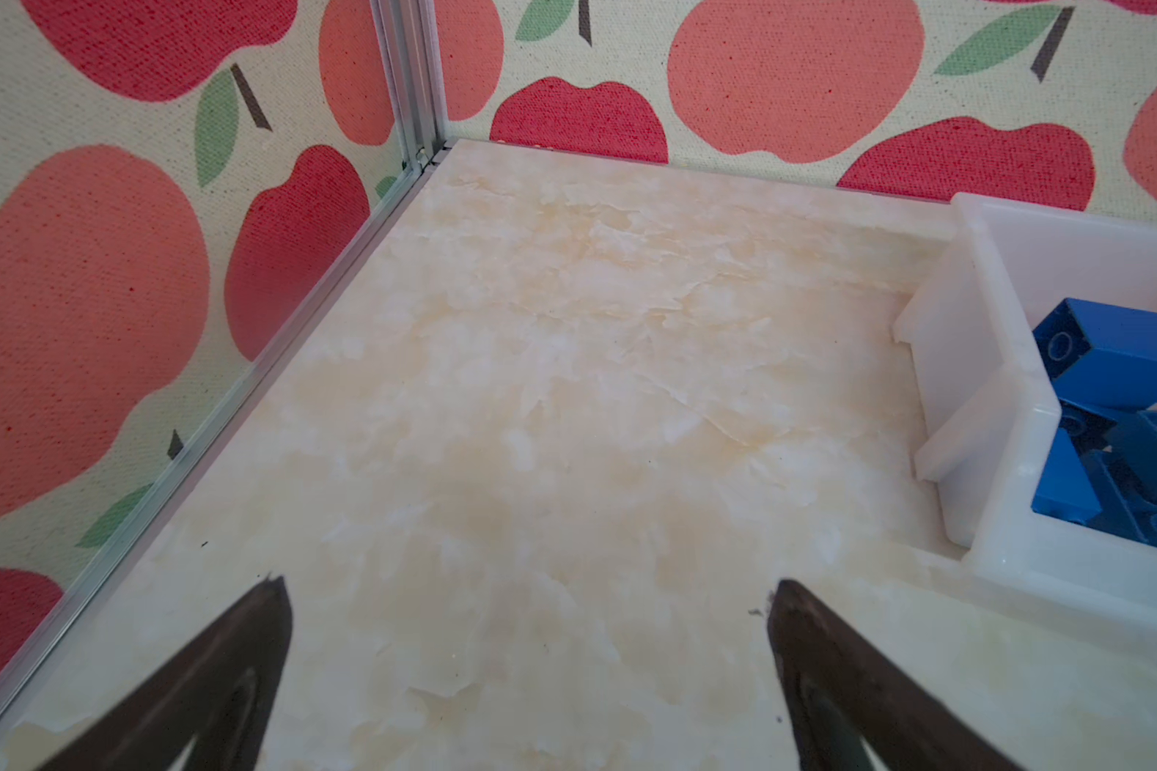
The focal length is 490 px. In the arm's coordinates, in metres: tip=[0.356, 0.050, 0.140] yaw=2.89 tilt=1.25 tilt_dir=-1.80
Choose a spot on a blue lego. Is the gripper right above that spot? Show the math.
Blue lego: at (1067, 500)
Spot straight below the gripper: (540, 724)
Error right in the picture ≈ 0.222 m
Error up in the picture ≈ 0.062 m
Picture right, in the arm's axes = (cos(yaw), sin(yaw)) = (cos(2.89), sin(2.89)) = (-0.969, 0.249)
Picture up, in the arm's axes = (-sin(yaw), cos(yaw)) = (-0.249, -0.969)
Move = error right * picture right + error up * picture up = 0.222 * (-0.969, 0.249) + 0.062 * (-0.249, -0.969) = (-0.231, -0.005) m
Goal = tip + move = (0.356, 0.050) + (-0.231, -0.005) = (0.125, 0.045) m
Distance to move = sqrt((-0.231)^2 + (-0.005)^2) = 0.231 m
Lined up (within 0.02 m)? 0.231 >= 0.02, so no
